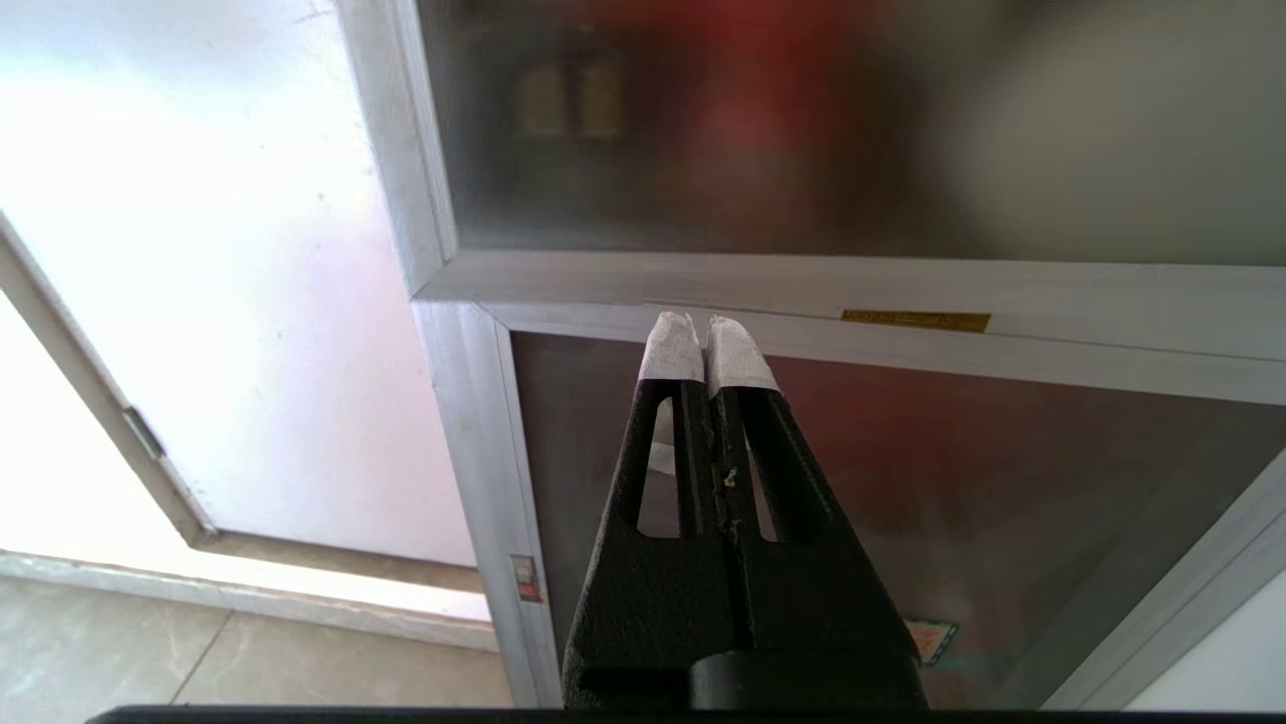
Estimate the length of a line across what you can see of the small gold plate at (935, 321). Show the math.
True size: about 8.9 cm
Edge pixels: (840, 318), (988, 323)
Size in pixels = sqrt((988 - 840)^2 + (323 - 318)^2) = 148 px
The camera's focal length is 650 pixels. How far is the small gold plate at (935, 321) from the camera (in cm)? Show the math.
Depth = focal length * true size / size in pixels = 650 * 8.9 / 148 = 39.1 cm
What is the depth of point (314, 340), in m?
0.800
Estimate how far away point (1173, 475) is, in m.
0.454
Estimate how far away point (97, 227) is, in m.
0.742
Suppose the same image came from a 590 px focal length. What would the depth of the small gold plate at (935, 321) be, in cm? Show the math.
Depth = focal length * true size / size in pixels = 590 * 8.9 / 148 = 35.5 cm
